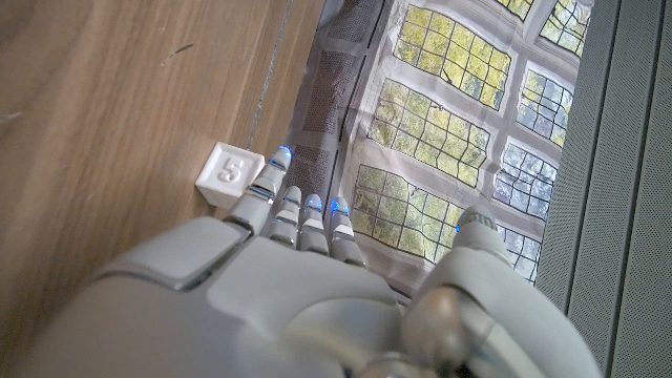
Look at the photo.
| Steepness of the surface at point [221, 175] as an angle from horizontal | 88° |
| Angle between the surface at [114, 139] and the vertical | 90° |
